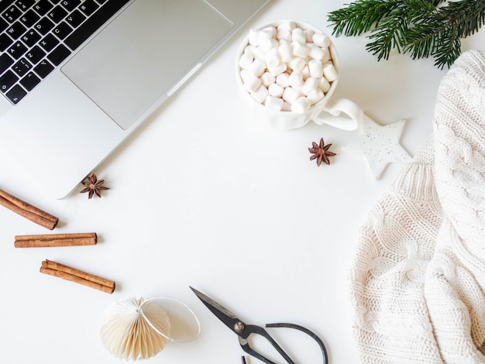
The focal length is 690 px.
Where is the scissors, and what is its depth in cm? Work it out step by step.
Location: (254, 330)
Edge pixels: (190, 288), (327, 362)
Size in pixels = sqrt((327 - 190)^2 + (362 - 288)^2) = 156 px
Physical size: about 14.7 cm
Distance = focal length * physical size / size in pixels = 690 * 14.7 / 156 = 65.0 cm
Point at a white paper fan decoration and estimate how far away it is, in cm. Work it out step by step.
Location: (135, 328)
Edge pixels: (101, 329), (170, 327)
Size in pixels = sqrt((170 - 101)^2 + (329 - 327)^2) = 69 px
Physical size: about 6.3 cm
Distance = focal length * physical size / size in pixels = 690 * 6.3 / 69 = 63.0 cm
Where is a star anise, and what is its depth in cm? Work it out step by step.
Location: (93, 186)
Edge pixels: (80, 193), (104, 181)
Size in pixels = sqrt((104 - 80)^2 + (193 - 181)^2) = 27 px
Physical size: about 2.6 cm
Distance = focal length * physical size / size in pixels = 690 * 2.6 / 27 = 66.4 cm
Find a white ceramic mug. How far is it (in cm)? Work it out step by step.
Location: (316, 111)
Edge pixels: (235, 70), (361, 122)
Size in pixels = sqrt((361 - 235)^2 + (122 - 70)^2) = 136 px
Physical size: about 12.8 cm
Distance = focal length * physical size / size in pixels = 690 * 12.8 / 136 = 64.9 cm
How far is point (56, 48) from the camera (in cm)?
69.7
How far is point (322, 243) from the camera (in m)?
0.681
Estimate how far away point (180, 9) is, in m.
0.709
